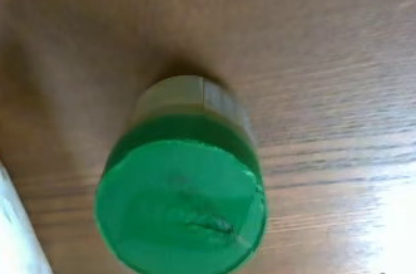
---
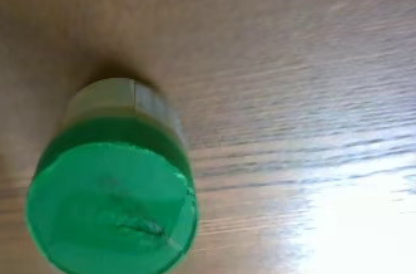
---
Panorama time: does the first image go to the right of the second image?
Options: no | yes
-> no
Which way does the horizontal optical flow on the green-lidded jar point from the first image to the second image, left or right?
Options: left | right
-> left
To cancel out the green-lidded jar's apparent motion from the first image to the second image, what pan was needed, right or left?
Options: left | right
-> left
